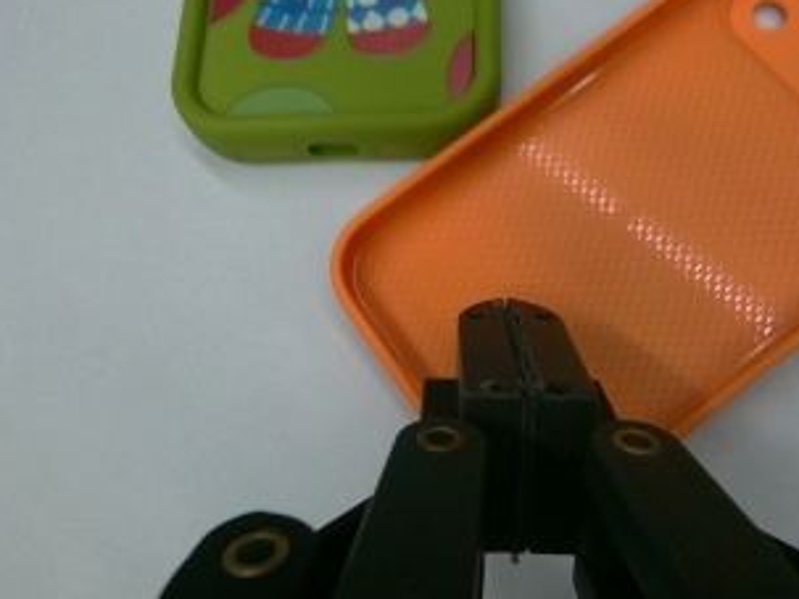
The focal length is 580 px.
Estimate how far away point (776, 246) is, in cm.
11.8
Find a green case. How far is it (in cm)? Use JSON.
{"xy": [325, 72], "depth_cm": 12.9}
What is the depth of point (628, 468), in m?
0.062
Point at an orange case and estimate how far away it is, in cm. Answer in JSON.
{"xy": [671, 201], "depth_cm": 12.2}
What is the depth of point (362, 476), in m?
0.118
